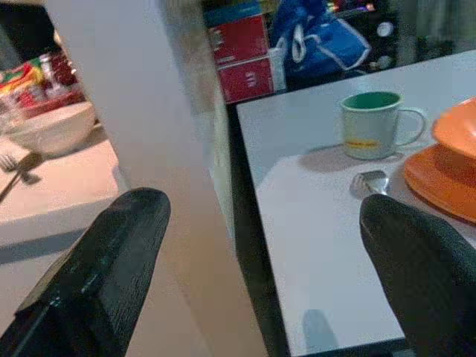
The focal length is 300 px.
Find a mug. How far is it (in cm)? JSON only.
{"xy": [370, 114], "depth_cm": 40.2}
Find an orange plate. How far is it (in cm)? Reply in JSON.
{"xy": [440, 174], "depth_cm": 35.0}
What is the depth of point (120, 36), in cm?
27.1
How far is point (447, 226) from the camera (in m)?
0.072
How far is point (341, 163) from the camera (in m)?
0.451
